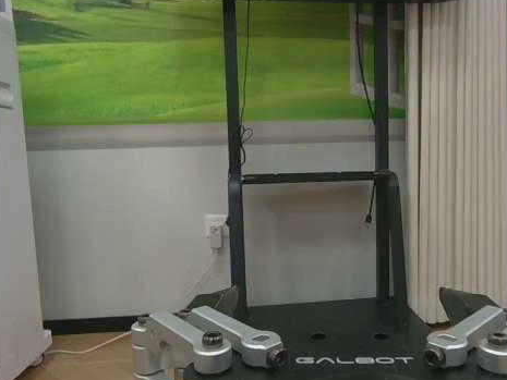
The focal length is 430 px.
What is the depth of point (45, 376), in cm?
130.3
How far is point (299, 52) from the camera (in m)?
1.568
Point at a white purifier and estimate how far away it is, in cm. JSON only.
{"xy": [12, 339], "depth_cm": 117.9}
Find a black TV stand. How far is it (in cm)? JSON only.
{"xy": [387, 203], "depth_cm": 155.0}
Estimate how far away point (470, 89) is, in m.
1.504
